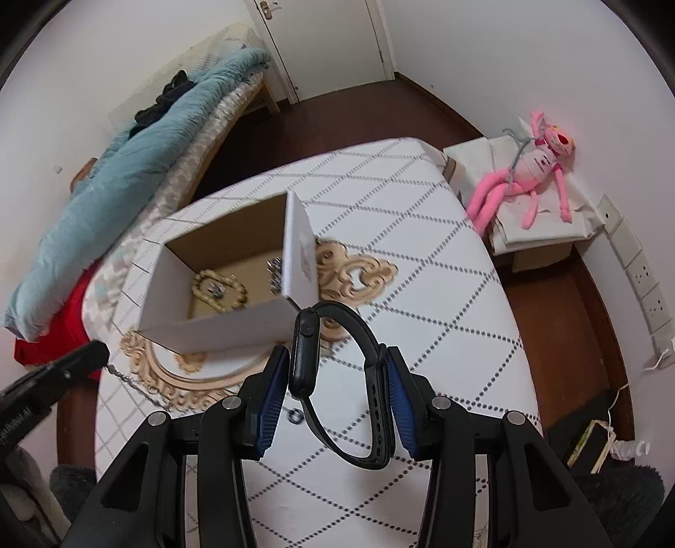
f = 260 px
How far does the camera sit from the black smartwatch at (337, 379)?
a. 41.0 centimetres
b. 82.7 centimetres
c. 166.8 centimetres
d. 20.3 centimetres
d
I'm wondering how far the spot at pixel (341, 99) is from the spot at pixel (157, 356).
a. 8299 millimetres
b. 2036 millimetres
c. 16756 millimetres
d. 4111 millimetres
b
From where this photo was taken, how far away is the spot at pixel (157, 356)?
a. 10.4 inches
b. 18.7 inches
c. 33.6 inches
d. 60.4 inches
a
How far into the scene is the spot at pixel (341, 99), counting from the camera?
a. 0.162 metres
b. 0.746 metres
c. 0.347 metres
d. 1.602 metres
d
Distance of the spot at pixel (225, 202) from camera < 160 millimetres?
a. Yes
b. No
b
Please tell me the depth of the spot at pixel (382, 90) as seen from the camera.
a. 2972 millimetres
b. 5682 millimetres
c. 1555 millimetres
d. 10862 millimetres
c
